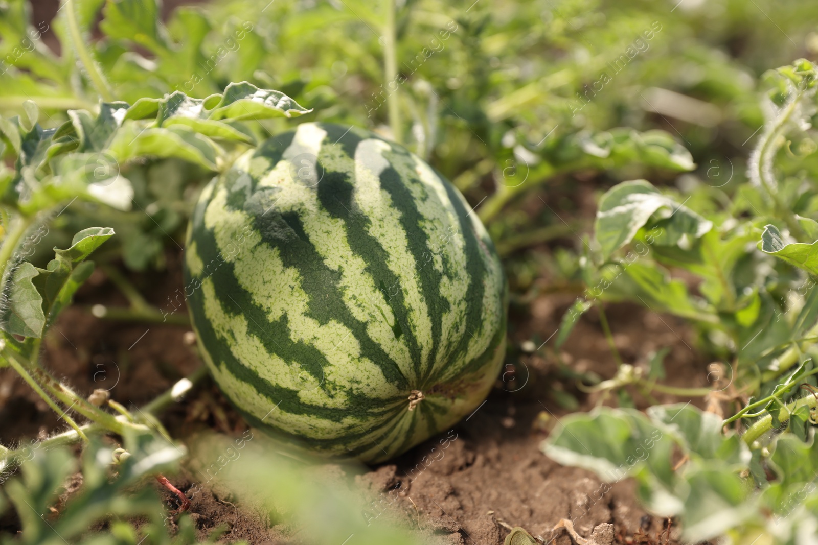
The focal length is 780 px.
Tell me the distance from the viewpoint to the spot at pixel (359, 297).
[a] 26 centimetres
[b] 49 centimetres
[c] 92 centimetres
[b] 49 centimetres
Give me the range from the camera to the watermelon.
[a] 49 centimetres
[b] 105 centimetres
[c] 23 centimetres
[a] 49 centimetres
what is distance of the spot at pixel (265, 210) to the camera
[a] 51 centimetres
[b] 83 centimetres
[a] 51 centimetres
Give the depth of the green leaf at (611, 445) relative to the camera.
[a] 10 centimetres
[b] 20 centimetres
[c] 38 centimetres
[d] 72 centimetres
[c] 38 centimetres
